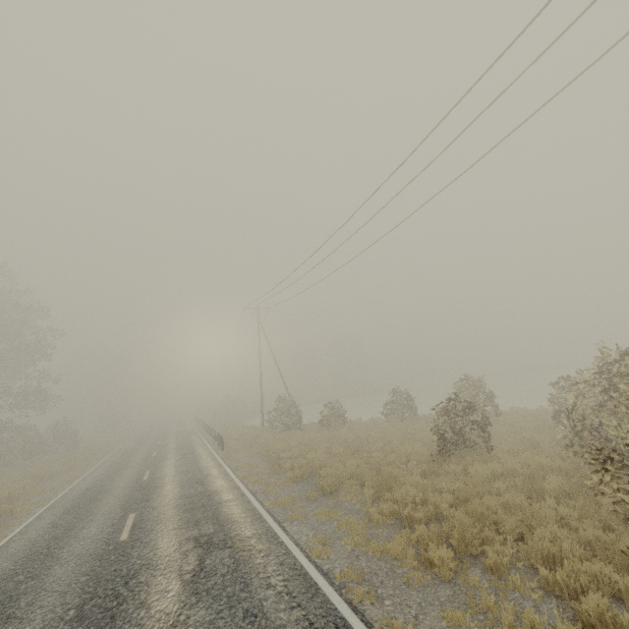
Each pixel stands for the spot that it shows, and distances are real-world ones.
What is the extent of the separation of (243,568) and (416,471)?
6893 millimetres

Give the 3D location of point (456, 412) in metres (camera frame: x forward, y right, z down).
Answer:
(12.65, 5.71, 3.93)

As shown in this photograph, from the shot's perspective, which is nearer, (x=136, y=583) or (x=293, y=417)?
(x=136, y=583)

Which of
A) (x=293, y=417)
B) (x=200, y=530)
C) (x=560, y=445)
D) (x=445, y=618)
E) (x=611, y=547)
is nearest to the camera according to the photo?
(x=445, y=618)

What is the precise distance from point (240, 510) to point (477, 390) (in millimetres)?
15517

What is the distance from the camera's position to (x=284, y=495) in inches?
429

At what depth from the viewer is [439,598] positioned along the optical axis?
5.09 m

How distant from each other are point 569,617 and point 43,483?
2556cm

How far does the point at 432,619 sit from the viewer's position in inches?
184

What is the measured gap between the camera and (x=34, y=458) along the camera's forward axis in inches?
1174

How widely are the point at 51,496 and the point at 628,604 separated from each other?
21.0 m

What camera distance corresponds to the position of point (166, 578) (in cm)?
627

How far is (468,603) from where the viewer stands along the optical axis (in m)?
4.89

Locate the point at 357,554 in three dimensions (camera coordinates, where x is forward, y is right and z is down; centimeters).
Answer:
(666, 91, 509)

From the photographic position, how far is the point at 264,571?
6.14 metres

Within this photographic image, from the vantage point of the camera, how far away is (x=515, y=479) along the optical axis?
914 centimetres

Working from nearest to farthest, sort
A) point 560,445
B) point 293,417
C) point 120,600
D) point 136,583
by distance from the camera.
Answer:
1. point 120,600
2. point 136,583
3. point 560,445
4. point 293,417

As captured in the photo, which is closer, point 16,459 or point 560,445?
point 560,445

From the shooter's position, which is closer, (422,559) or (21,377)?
(422,559)
